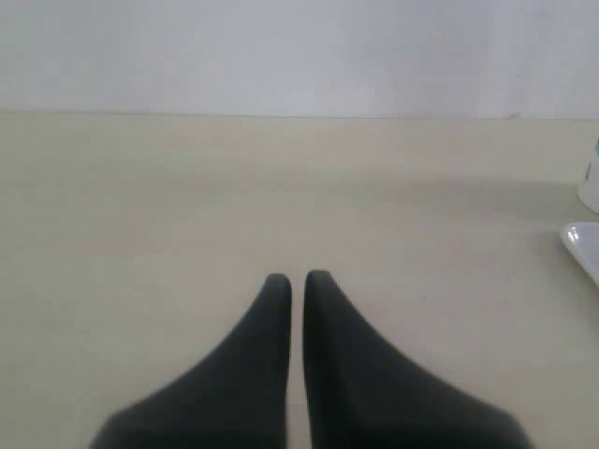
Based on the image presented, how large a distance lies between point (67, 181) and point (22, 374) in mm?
253

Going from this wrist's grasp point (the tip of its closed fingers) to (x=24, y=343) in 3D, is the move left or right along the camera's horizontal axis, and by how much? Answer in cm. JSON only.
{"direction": "left", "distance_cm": 19.1}

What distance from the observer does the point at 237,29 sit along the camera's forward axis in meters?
0.591

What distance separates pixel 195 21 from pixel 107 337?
0.412 meters

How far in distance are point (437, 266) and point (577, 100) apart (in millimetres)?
435

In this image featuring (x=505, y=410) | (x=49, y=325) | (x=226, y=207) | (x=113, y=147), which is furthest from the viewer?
(x=113, y=147)

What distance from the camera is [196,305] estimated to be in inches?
14.00

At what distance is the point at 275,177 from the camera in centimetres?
52.4

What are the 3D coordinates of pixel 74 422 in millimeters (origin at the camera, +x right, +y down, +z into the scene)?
(-132, 130, 276)

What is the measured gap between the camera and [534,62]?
2.071 feet

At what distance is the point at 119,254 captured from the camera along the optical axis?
0.404 meters

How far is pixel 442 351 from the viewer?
1.066ft

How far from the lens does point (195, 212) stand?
1.509ft

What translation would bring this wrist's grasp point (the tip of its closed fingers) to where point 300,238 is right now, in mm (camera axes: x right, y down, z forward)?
(1, 0, 309)

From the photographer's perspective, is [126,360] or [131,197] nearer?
[126,360]

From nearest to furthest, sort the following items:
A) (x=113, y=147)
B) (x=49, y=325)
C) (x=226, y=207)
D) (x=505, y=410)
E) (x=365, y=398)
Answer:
(x=365, y=398), (x=505, y=410), (x=49, y=325), (x=226, y=207), (x=113, y=147)

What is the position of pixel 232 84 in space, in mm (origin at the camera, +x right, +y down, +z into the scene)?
(-90, -164, 635)

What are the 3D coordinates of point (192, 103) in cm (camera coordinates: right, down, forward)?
(-14.8, -14.1, 65.0)

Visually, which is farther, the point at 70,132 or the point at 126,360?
the point at 70,132

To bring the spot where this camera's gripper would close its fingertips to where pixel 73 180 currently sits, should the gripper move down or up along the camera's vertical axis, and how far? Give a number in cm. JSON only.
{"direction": "up", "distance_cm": 5.8}

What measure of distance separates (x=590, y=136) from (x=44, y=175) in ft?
2.277

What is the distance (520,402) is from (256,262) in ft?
0.716

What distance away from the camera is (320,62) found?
2.033 ft

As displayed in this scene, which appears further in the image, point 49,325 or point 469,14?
point 469,14

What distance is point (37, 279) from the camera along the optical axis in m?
0.377

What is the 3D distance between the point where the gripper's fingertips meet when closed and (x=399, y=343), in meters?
0.231

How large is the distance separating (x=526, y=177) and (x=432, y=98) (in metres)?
0.184
